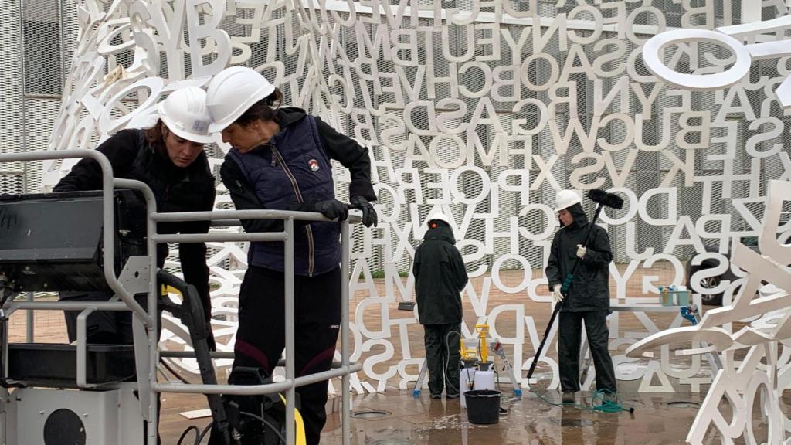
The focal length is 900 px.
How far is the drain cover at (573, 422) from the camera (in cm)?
743.8
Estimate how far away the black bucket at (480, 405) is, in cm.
735.5
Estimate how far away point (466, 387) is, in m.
7.801
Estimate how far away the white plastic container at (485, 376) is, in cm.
760.5
